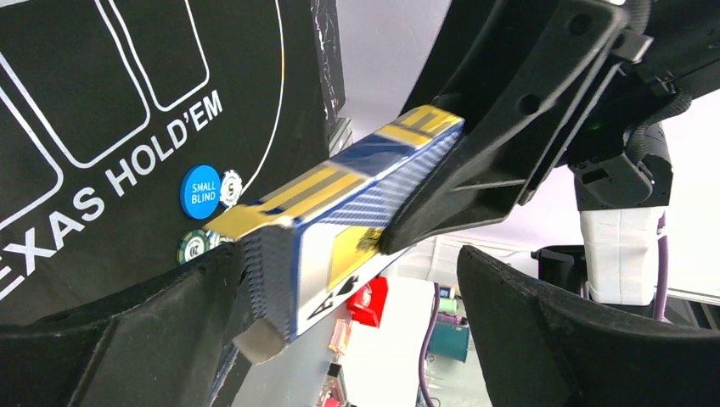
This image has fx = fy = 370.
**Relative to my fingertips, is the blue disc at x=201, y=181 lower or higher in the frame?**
The blue disc at x=201, y=181 is higher in the frame.

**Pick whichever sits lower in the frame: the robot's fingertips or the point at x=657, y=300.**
The point at x=657, y=300 is lower in the frame.

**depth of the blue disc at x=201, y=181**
I'd estimate 0.335 meters.

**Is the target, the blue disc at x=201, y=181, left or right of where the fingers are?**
For the blue disc at x=201, y=181, it's left.

